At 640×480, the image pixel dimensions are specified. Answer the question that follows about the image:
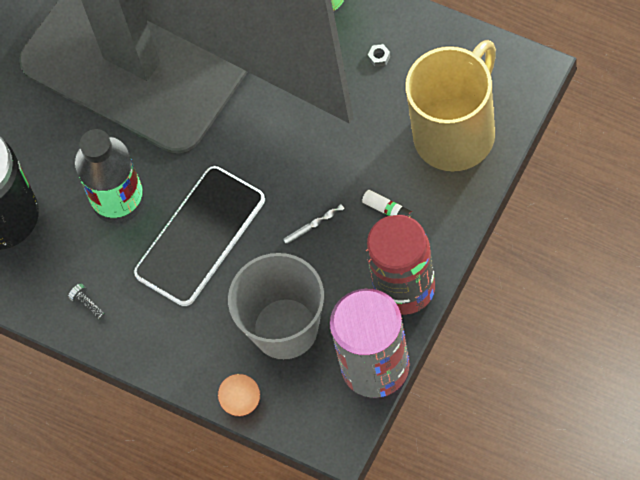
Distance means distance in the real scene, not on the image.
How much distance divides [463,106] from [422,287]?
0.23 metres

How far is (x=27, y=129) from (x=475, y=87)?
464 mm

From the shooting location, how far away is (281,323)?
2.37 meters

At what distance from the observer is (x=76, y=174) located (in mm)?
2467

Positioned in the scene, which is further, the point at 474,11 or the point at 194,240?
the point at 474,11

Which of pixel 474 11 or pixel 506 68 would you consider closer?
pixel 506 68

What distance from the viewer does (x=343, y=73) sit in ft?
7.44

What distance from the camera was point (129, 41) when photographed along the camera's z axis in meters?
2.42

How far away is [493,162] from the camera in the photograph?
242.6 centimetres

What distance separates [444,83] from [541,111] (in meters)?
0.10

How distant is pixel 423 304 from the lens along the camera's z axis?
2.36 meters

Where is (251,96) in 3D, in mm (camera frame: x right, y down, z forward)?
(-70, -147, 2484)

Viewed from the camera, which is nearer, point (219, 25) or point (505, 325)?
point (219, 25)

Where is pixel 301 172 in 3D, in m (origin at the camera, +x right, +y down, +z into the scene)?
(-0.019, -0.068, 2.443)

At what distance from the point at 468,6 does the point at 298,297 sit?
3.784 ft

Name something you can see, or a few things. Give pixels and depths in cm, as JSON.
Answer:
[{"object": "can", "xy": [370, 342], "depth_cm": 222.9}, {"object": "bolt", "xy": [81, 296], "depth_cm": 239.7}]

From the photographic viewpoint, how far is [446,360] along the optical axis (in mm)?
3219

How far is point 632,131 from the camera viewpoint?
3.33 metres
